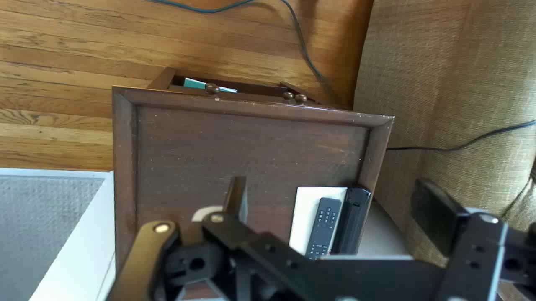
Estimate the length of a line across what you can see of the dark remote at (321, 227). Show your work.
Real span ≈ 4.8 cm
Edge pixels: (312, 225), (334, 231)
Span in pixels = √((334 - 312)² + (231 - 225)²) = 23 px
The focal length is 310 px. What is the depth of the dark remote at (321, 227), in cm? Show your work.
Distance from the camera = focal length · real span / span in pixels = 310 · 4.8 / 23 = 64.7 cm
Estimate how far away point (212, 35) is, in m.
1.124
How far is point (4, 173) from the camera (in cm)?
111.9
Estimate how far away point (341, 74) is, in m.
1.280
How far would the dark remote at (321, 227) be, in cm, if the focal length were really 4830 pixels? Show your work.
Distance from the camera = focal length · real span / span in pixels = 4830 · 4.8 / 23 = 1008.0 cm
